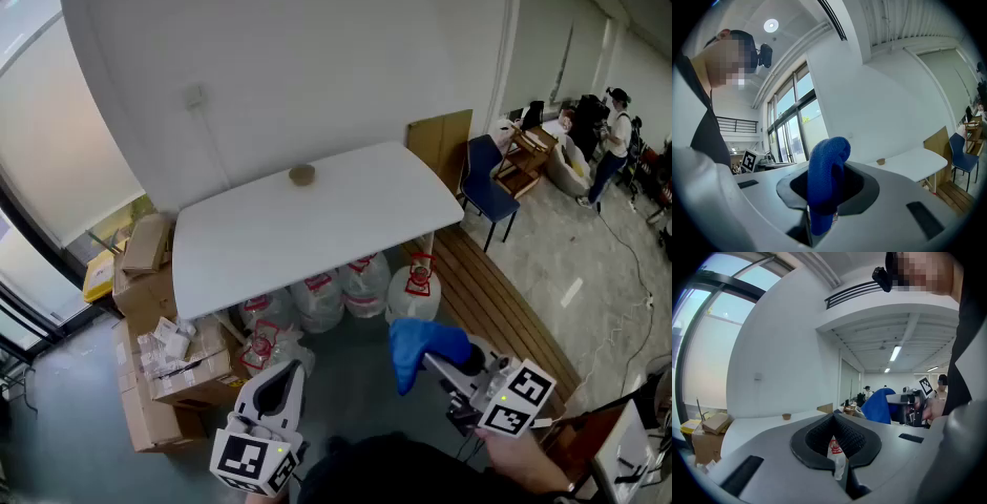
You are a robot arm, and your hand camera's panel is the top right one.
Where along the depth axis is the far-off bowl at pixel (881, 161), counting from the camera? approx. 737 mm
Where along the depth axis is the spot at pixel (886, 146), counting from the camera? approx. 914 mm
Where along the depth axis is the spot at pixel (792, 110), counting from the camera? approx. 2274 mm
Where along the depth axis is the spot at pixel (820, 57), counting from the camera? approx. 1663 mm
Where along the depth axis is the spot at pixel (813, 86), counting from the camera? approx. 1626 mm
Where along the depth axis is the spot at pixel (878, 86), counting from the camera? approx. 1019 mm
